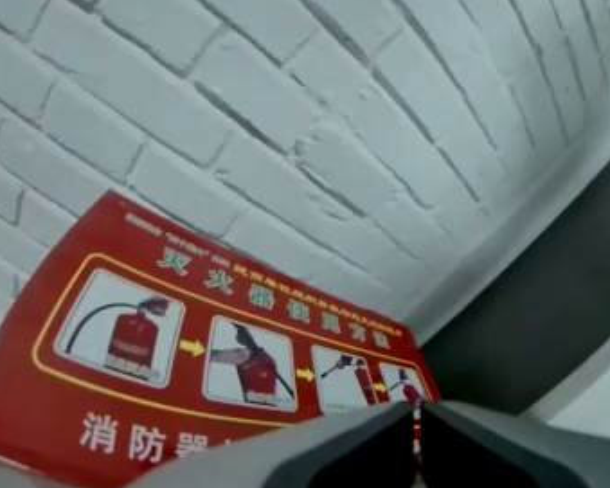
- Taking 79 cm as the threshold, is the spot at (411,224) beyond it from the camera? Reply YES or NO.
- NO.
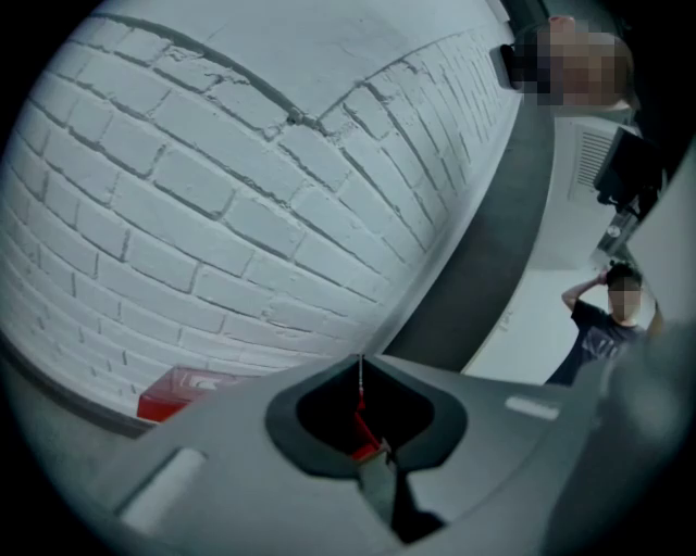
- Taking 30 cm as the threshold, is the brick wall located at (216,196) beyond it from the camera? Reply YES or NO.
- NO.
